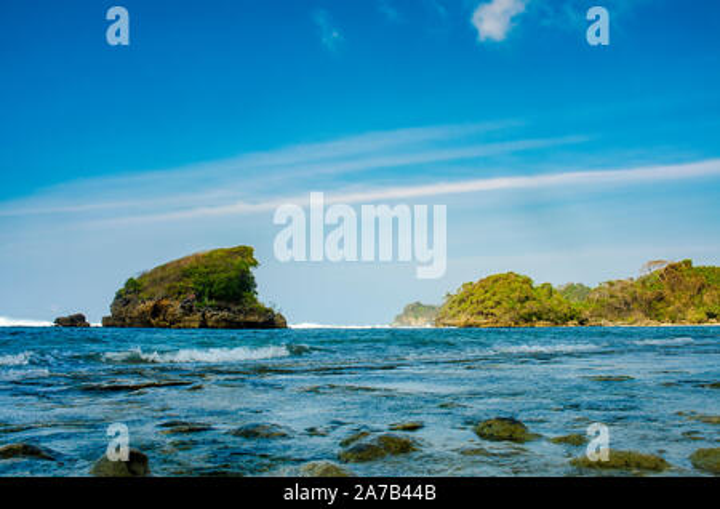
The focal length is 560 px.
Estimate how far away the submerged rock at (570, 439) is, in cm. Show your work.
Edges: (550, 439), (586, 439)
True size ≈ 38.6 cm
Size in pixels = 586 - 550 = 36 px
Distance = focal length · true size / size in pixels = 560 · 38.6 / 36 = 600.4 cm
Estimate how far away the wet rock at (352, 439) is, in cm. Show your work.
Edges: (340, 446), (368, 431)
True size ≈ 34.7 cm
Size in pixels = √((368 - 340)² + (446 - 431)²) = 32 px
Distance = focal length · true size / size in pixels = 560 · 34.7 / 32 = 607.2 cm
